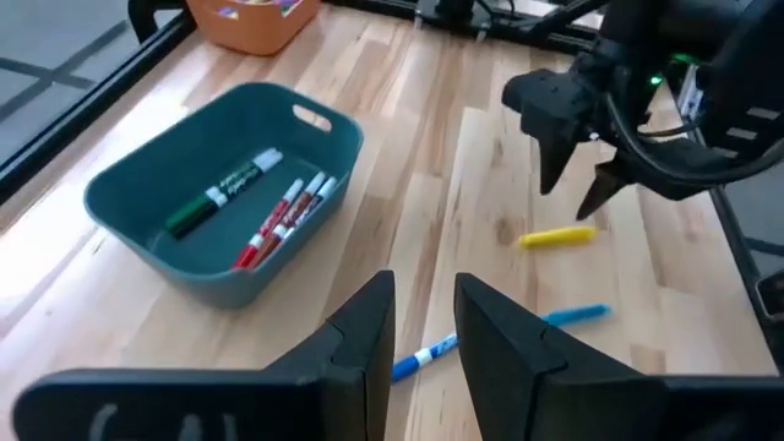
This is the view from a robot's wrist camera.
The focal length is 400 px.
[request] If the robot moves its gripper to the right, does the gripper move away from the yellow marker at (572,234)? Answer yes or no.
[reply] No
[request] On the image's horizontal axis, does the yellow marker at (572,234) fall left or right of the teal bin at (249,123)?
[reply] Right
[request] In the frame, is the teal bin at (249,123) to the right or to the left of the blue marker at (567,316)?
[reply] Left
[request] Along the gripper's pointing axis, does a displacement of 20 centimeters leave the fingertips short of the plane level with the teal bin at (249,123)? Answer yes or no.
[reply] Yes
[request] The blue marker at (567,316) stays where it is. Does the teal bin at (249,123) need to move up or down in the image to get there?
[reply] Down
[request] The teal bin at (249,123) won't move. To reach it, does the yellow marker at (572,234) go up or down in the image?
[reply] Up
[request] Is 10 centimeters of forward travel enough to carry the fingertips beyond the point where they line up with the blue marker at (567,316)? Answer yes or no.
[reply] No
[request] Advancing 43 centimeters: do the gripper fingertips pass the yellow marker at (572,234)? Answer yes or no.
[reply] Yes
